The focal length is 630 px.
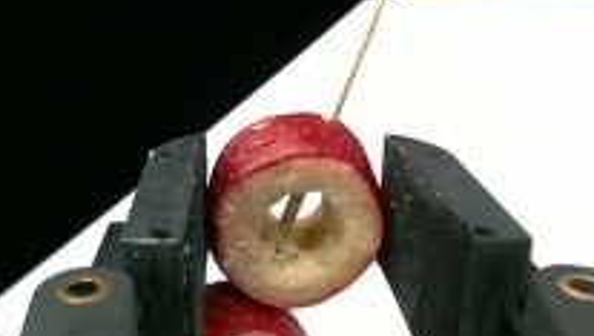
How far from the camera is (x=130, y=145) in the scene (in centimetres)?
124.6

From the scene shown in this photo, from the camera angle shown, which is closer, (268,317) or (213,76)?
(268,317)

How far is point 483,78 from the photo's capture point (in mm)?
412

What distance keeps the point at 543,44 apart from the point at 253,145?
367 millimetres

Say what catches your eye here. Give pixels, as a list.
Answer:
- top fruit (294, 208)
- thin wooden skewer (365, 41)

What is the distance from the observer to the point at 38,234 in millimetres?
1173

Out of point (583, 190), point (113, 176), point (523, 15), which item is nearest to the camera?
point (583, 190)

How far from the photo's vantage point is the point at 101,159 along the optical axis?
3.987 ft

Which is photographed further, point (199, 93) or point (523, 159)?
point (199, 93)

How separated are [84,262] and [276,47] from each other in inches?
39.50

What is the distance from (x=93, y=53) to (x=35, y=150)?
0.21m

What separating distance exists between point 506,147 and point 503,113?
0.03 metres

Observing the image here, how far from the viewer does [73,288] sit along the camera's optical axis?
0.07 meters

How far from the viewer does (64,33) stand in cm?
111.9

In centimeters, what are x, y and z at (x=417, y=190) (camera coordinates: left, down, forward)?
(-1.6, 0.3, 8.9)

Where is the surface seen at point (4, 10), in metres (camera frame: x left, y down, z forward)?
(0.517, -0.279, 1.048)

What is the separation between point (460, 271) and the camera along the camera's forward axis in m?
0.08

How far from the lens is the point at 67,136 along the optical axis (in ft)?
3.83
